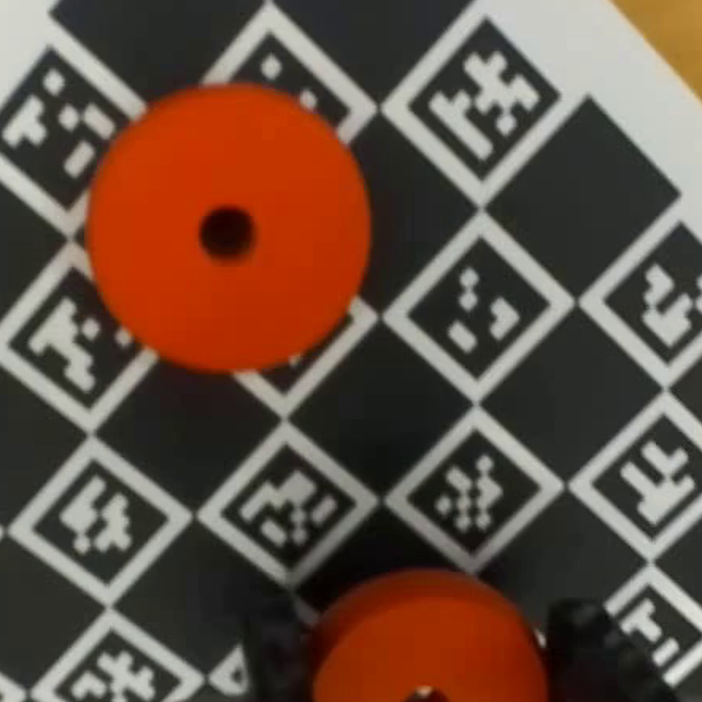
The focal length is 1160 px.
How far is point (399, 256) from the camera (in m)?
0.162
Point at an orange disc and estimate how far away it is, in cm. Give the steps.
Position in the image: (180, 231)
Edge pixels: (204, 370), (253, 84)
Apparent span = √((253 - 204)² + (370 - 84)²) = 290 px
Real span ≈ 3.6 cm
Depth = focal length · real span / apparent span = 1160 · 3.6 / 290 = 14.4 cm
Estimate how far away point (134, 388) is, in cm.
16.6
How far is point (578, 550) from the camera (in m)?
0.180
